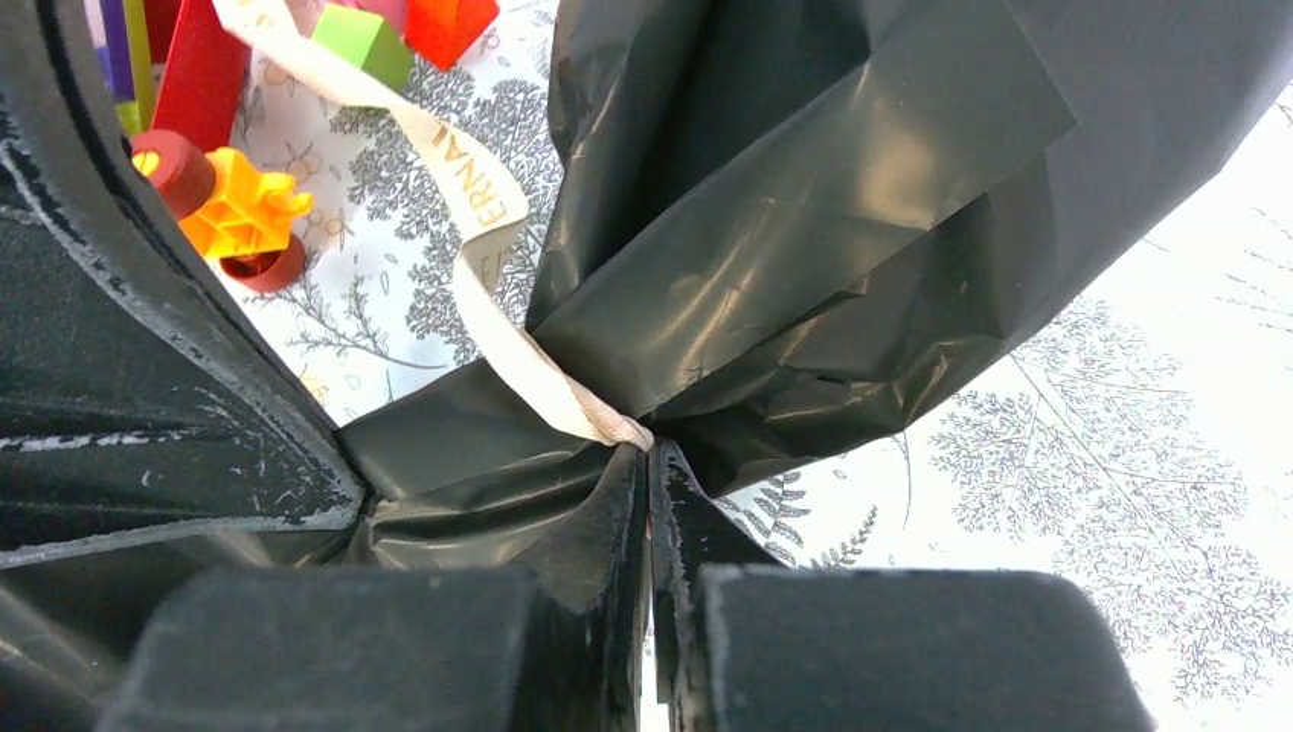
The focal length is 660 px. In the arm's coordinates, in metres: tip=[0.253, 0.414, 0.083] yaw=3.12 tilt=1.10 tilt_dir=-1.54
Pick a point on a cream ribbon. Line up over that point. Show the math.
Cream ribbon: at (604, 426)
Spot straight below the gripper: (674, 477)
Offset right in the image ≈ -0.008 m
Offset up in the image ≈ 0.004 m
Image right, in the arm's axes = (cos(yaw), sin(yaw)) = (cos(3.12), sin(3.12)) = (-1.000, 0.022)
Image up, in the arm's axes = (-sin(yaw), cos(yaw)) = (-0.022, -1.000)
Move = offset right × image right + offset up × image up = -0.008 × (-1.000, 0.022) + 0.004 × (-0.022, -1.000) = (0.008, -0.004) m
Goal = tip + move = (0.253, 0.414) + (0.008, -0.004) = (0.261, 0.410) m
Distance to move = √(0.008² + (-0.004)²) = 0.009 m
Already lined up (within 0.02 m)? 0.009 < 0.02, so yes
